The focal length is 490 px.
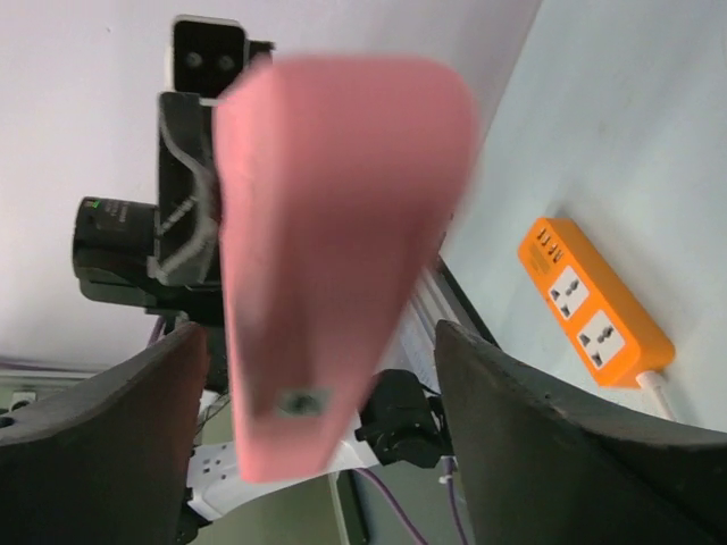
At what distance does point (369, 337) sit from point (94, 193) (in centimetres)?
63.7

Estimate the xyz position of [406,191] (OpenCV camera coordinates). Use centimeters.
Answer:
(0.6, -1.2, 7.4)

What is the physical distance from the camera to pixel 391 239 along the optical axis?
81 millimetres

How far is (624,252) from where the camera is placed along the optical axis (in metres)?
0.409

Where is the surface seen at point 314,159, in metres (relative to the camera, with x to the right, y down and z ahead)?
(-0.007, -0.016, 0.067)

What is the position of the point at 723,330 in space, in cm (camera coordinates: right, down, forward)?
(23.0, 3.8, 33.2)

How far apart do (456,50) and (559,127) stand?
199 millimetres

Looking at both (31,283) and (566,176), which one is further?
(31,283)

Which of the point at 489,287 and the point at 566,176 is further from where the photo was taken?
the point at 489,287

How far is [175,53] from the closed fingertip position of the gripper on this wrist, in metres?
0.206

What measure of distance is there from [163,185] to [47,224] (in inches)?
20.23

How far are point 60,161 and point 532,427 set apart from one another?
668mm

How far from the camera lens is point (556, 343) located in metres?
0.471

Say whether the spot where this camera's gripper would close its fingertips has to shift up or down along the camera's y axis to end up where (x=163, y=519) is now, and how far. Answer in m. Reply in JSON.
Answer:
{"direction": "down", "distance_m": 0.037}

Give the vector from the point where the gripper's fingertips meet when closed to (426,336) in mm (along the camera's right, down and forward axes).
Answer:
(101, 74, 557)

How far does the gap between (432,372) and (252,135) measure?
2.083 feet

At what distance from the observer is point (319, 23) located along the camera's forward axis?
1.857 feet

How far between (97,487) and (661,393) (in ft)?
1.265

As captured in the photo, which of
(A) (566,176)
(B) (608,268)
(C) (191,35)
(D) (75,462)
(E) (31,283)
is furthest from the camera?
(E) (31,283)

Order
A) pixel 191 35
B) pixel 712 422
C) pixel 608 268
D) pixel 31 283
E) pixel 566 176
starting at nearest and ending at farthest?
pixel 191 35, pixel 712 422, pixel 608 268, pixel 566 176, pixel 31 283

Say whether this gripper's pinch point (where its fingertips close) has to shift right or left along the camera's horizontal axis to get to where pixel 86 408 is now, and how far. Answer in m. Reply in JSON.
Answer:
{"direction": "left", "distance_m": 0.033}

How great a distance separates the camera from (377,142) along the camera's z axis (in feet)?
0.226

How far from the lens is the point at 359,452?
1.568ft

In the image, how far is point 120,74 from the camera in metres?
0.546

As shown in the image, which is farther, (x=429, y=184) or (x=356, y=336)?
(x=356, y=336)

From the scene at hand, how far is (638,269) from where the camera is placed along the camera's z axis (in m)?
0.396

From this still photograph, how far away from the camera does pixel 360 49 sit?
59.2 centimetres
